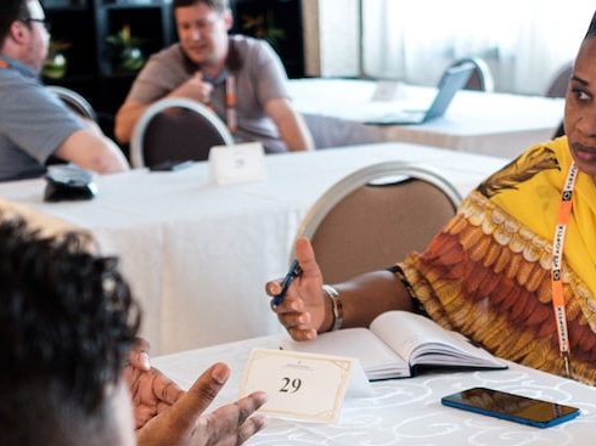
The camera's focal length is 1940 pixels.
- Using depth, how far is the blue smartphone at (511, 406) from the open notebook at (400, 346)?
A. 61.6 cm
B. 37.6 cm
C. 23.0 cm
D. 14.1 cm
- C
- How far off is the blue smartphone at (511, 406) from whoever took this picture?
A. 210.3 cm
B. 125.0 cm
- A
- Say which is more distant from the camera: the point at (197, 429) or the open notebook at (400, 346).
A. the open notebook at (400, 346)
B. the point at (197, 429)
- A
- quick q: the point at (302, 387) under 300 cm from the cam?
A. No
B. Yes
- B
